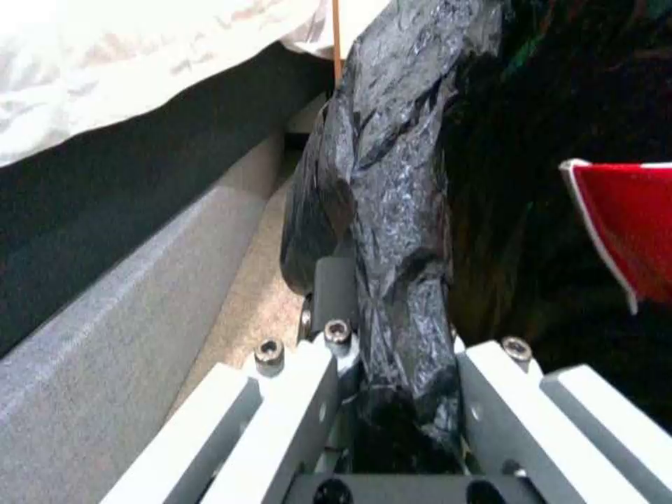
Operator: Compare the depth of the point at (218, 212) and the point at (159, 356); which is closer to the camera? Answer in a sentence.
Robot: I'd say the point at (159, 356).
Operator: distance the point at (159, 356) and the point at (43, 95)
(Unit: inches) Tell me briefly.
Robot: 10.2 inches or so.
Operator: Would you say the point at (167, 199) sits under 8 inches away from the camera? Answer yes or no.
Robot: No
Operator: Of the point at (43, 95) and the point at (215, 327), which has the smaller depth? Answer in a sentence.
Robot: The point at (43, 95) is nearer.
